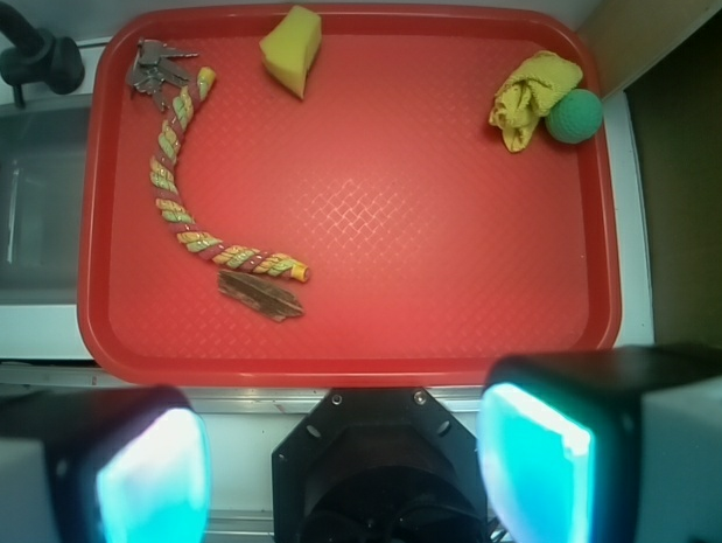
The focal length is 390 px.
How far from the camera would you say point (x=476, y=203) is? 290 mm
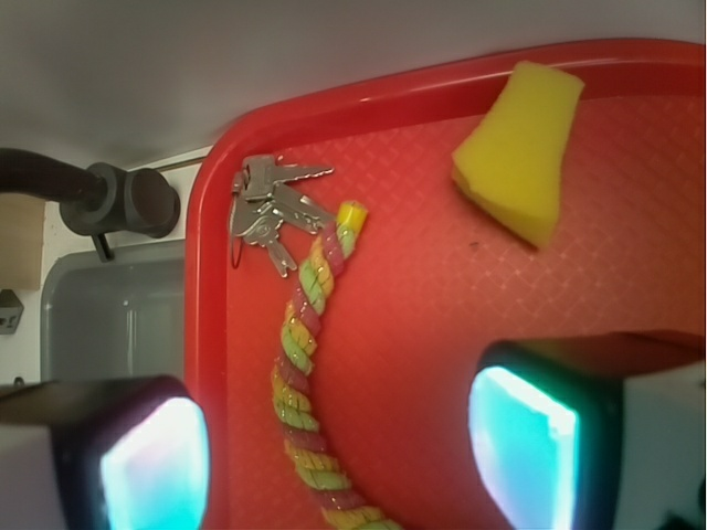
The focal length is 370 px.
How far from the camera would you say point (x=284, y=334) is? 162 mm
